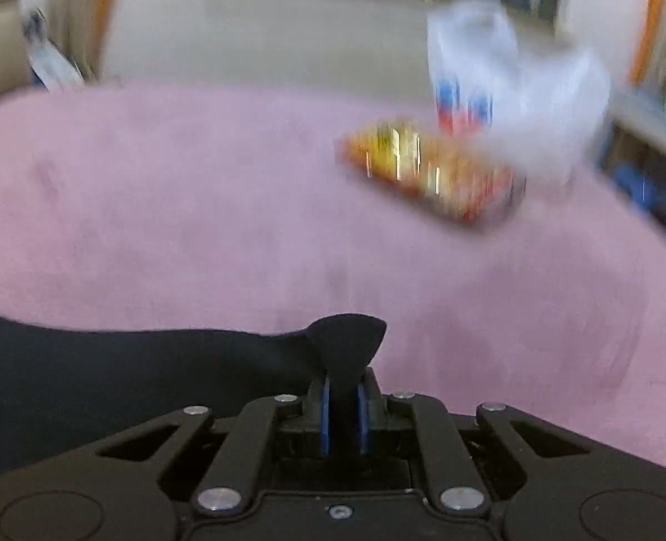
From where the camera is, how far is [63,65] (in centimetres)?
140.6

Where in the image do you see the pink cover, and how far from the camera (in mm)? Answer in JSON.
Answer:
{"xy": [171, 224], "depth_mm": 456}

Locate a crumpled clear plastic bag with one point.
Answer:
[522,84]

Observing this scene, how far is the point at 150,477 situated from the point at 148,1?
2.02m

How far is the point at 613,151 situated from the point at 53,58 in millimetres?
2584

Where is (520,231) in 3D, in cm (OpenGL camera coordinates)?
(26.4, 5.6, -54.1)

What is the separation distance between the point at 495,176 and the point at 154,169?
0.49m

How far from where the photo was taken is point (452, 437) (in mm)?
76

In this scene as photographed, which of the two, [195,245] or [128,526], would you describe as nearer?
[128,526]

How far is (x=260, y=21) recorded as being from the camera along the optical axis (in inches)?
58.24

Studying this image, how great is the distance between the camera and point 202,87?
1048 millimetres

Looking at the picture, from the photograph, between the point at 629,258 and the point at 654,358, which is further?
the point at 629,258

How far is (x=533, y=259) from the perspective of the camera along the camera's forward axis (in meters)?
0.48

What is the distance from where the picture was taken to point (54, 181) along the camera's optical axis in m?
0.52

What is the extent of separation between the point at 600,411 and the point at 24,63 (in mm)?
1825

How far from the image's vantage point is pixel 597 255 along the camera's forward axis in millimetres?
523

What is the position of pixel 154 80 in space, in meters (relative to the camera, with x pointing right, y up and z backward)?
(-0.815, 0.866, -1.627)

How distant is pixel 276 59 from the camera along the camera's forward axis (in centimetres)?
155.3

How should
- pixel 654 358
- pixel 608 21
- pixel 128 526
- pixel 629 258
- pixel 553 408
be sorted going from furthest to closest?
pixel 608 21, pixel 629 258, pixel 654 358, pixel 553 408, pixel 128 526
